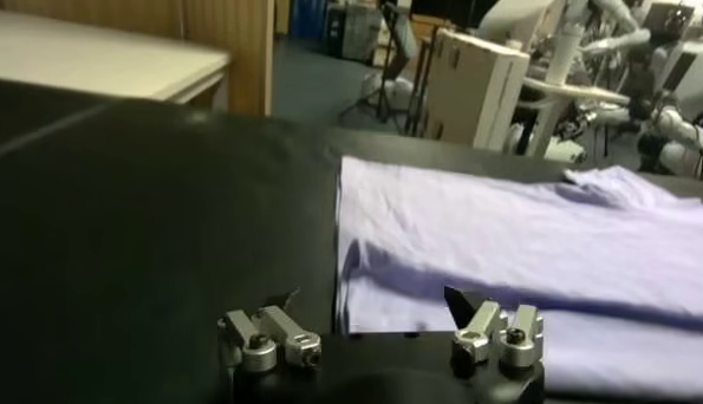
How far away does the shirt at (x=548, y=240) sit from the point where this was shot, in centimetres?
38.6
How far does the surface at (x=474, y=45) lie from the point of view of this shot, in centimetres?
138.1
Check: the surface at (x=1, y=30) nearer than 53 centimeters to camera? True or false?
False.
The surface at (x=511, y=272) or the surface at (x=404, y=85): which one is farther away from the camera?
surface at (x=404, y=85)
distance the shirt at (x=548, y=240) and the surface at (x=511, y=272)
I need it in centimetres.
8.9
